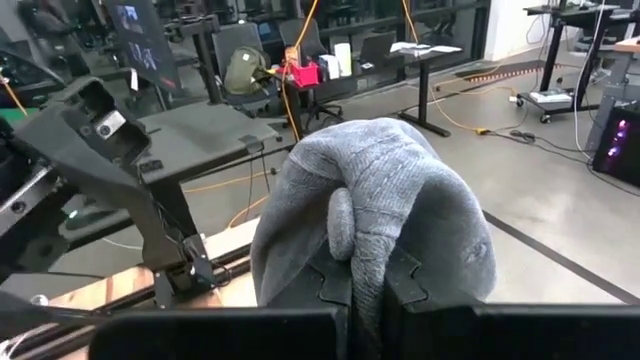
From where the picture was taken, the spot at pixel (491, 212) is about 215 cm away.
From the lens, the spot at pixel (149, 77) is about 109 cm away.
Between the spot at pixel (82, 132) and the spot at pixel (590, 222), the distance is 253 cm.
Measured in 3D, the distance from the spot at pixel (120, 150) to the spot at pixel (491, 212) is 231 cm.
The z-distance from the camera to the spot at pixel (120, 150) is 22 cm.
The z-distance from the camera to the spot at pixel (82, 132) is 19 cm.
